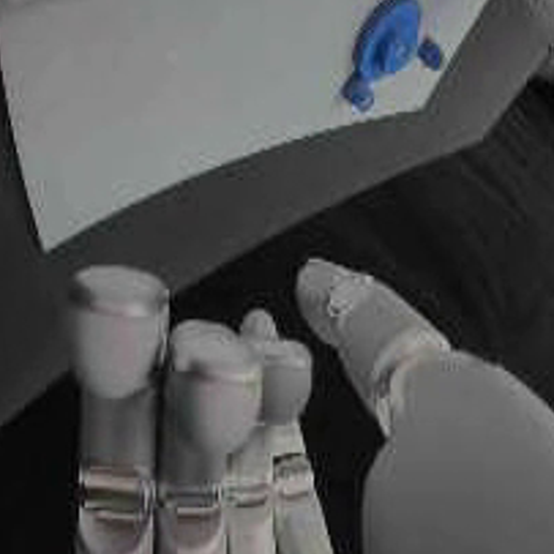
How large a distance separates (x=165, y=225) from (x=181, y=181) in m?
0.032

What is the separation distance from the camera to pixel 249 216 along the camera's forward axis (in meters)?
0.335

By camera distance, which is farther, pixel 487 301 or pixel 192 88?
pixel 487 301

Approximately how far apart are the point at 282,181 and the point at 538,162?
192.1 cm

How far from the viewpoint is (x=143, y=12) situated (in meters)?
0.142

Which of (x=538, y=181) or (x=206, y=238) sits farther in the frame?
(x=538, y=181)

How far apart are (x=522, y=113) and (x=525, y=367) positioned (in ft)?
4.932

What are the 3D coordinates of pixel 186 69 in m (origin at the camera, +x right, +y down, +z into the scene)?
(-0.046, -0.084, 0.179)

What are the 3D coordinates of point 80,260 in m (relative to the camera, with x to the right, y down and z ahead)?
(-0.122, -0.013, 0.218)

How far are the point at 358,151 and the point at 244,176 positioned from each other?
16.0 centimetres

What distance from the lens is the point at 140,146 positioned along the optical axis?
0.624 feet

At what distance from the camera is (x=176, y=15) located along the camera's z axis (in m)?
0.153

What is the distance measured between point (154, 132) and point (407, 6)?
6.95 inches

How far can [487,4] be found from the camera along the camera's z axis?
313mm

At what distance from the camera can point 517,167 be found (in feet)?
4.858

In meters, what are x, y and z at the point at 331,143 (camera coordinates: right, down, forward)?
(0.048, -0.102, 0.342)

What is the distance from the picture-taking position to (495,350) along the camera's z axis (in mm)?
940

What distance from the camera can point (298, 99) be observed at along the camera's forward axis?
0.255 metres

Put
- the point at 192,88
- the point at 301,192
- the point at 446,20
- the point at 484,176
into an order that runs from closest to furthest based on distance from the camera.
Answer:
the point at 192,88
the point at 446,20
the point at 301,192
the point at 484,176

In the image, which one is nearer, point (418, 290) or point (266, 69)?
point (266, 69)

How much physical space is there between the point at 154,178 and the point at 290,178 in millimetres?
150

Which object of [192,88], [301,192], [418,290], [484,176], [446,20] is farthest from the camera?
[484,176]

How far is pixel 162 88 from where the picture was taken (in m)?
0.176
